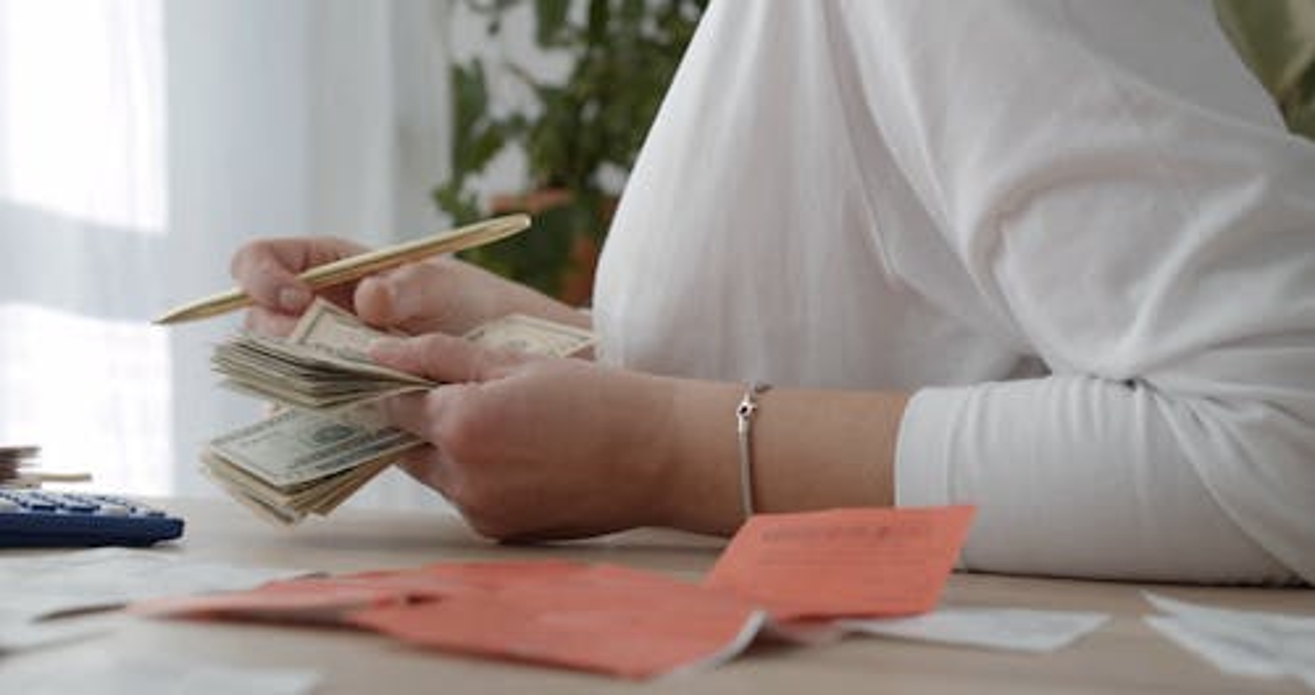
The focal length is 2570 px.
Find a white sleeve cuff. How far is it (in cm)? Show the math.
Pixel: (924, 451)
Edge pixels: (916, 504), (932, 390)
Apparent span = √((932 − 916)² + (504 − 390)²) = 115 px
Actual span ≈ 4.1 cm
Depth = focal length × actual span / apparent span = 2570 × 4.1 / 115 = 91.6 cm
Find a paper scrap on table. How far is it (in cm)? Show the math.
Pixel: (514, 614)
Edge pixels: (140, 604), (761, 625)
Apparent span = √((761 − 140)² + (625 − 604)²) = 621 px
Actual span ≈ 17.8 cm
Depth = focal length × actual span / apparent span = 2570 × 17.8 / 621 = 73.7 cm
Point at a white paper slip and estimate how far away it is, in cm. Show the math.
Pixel: (987, 627)
Edge pixels: (840, 622), (1100, 625)
Apparent span = √((1100 − 840)² + (625 − 622)²) = 260 px
Actual span ≈ 7.7 cm
Depth = focal length × actual span / apparent span = 2570 × 7.7 / 260 = 76.1 cm
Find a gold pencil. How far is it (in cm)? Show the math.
Pixel: (361, 264)
Edge pixels: (156, 322), (527, 219)
Apparent span = √((527 − 156)² + (322 − 219)²) = 385 px
Actual span ≈ 16.1 cm
Depth = focal length × actual span / apparent span = 2570 × 16.1 / 385 = 107.5 cm
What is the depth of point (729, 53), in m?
1.055
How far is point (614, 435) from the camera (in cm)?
96.2
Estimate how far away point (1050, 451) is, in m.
0.897
